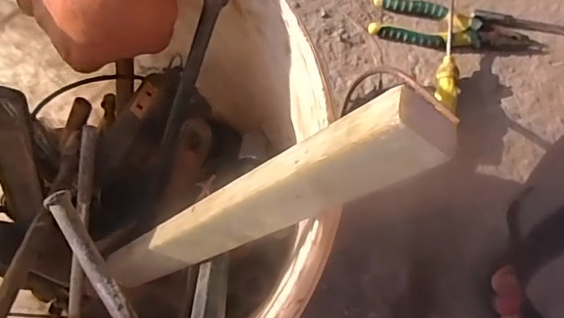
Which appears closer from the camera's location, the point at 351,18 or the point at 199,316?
the point at 199,316

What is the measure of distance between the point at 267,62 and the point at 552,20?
1.592ft

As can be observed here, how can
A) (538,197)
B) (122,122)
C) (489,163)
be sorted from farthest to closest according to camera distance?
(489,163) → (122,122) → (538,197)

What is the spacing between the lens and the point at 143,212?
397 mm

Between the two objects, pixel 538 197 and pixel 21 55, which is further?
pixel 21 55

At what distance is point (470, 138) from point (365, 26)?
0.19 meters

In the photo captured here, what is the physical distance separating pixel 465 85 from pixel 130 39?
17.75 inches

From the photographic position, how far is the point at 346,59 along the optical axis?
0.62 metres

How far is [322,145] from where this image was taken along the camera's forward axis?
6.59 inches

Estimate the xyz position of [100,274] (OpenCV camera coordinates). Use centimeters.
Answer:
(-7.4, 4.7, 20.6)

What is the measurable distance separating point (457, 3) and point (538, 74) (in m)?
0.14

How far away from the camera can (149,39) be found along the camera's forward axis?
0.969 feet

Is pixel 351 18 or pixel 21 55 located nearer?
pixel 21 55

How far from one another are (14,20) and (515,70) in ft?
1.78

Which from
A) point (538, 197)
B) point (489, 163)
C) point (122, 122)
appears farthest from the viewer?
point (489, 163)

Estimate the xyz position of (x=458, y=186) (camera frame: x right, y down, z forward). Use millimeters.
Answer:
(212, 34, 582)

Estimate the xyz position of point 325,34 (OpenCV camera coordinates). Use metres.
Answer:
(0.056, -0.157, 0.630)

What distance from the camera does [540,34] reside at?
2.028 feet

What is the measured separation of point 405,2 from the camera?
629mm

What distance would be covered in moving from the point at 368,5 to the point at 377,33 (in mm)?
45

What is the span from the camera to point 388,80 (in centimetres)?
61.8

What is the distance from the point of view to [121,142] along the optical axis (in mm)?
410

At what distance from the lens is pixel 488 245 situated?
557 millimetres
